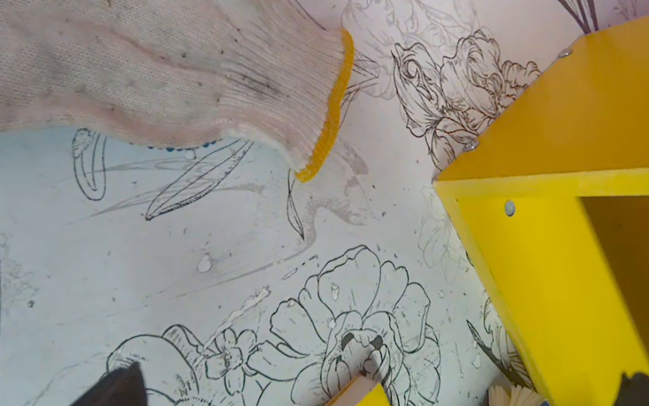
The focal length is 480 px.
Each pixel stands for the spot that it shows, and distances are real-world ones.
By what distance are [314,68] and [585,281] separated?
0.245 m

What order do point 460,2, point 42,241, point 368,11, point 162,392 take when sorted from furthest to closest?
point 460,2 > point 368,11 > point 162,392 > point 42,241

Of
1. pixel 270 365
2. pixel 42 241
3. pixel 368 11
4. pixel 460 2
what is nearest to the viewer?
pixel 42 241

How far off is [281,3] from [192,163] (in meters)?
0.083

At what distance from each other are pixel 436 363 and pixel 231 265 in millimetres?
132

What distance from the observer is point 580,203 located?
338 millimetres

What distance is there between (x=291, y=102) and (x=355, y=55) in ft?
0.177

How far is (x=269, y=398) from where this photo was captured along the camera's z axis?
23.7 centimetres

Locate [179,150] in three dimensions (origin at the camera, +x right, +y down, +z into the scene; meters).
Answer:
(-0.061, -0.023, 0.217)

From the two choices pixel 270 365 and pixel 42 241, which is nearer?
pixel 42 241

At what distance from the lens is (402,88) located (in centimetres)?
27.5

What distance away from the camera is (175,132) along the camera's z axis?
0.206 meters

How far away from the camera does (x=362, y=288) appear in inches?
10.29

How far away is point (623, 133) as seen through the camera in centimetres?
20.4

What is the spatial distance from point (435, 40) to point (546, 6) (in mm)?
127

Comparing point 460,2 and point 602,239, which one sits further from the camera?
point 602,239

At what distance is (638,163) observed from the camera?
0.591ft

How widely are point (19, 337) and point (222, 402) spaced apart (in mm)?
80

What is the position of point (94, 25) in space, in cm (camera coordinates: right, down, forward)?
(-8.7, -6.5, 19.2)

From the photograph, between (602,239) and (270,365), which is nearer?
(270,365)

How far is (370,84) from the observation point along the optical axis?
26.4cm

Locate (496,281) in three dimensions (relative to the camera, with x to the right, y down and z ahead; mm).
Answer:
(105, 44, 293)

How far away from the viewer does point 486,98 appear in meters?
0.309
